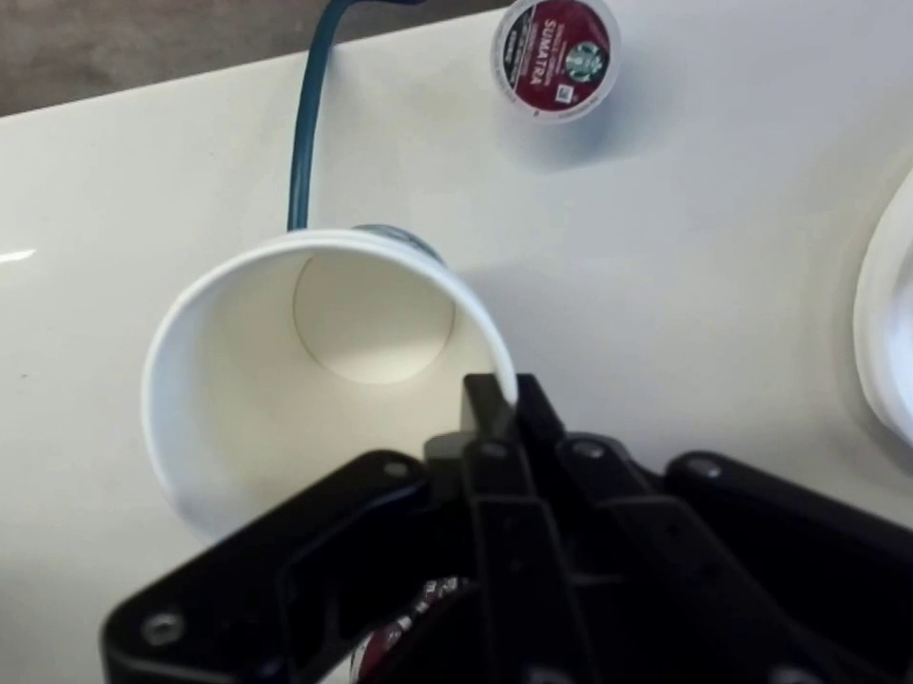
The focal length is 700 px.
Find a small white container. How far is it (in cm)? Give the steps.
Location: (553, 55)
Endpoints: (492, 61), (618, 61)
Apparent size = 618 - 492 = 126 px
Actual size ≈ 4.8 cm
Depth = focal length * actual size / apparent size = 700 * 4.8 / 126 = 26.7 cm
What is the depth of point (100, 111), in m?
0.331
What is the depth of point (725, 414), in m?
0.362
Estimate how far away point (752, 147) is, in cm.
31.7
